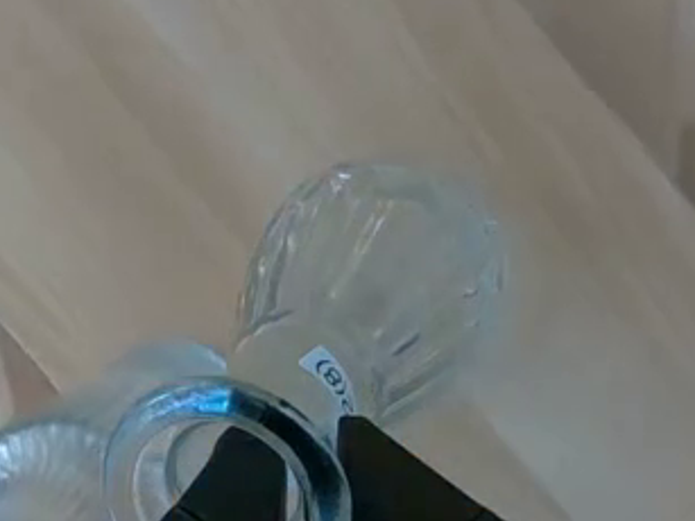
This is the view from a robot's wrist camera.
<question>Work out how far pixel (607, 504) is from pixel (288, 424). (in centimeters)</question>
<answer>About 18.0 cm.</answer>
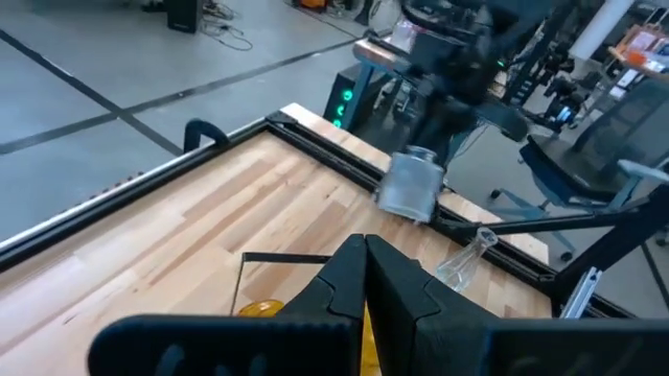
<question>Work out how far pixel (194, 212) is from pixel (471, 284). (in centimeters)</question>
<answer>About 52.9 cm.</answer>
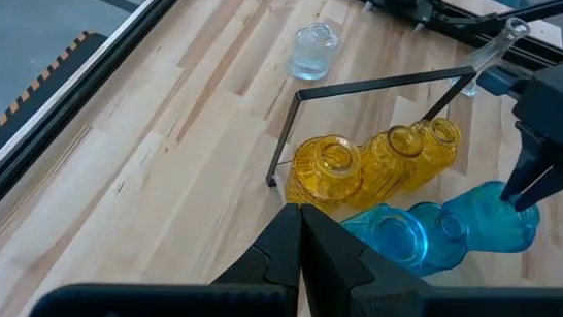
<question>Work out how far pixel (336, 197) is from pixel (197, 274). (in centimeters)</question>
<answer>About 18.3 cm.</answer>
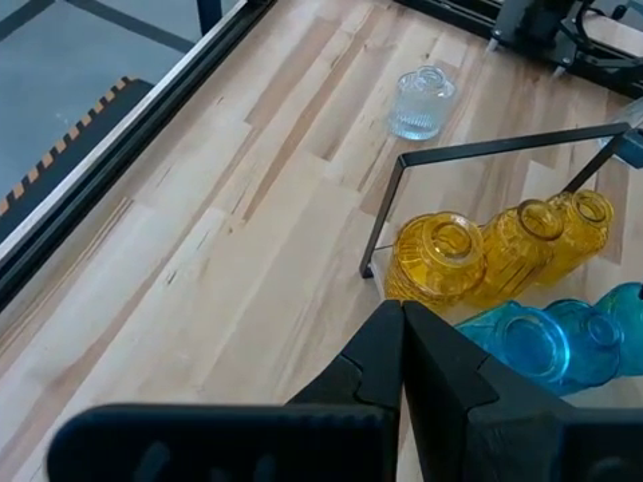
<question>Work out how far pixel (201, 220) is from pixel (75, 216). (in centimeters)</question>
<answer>About 11.5 cm.</answer>
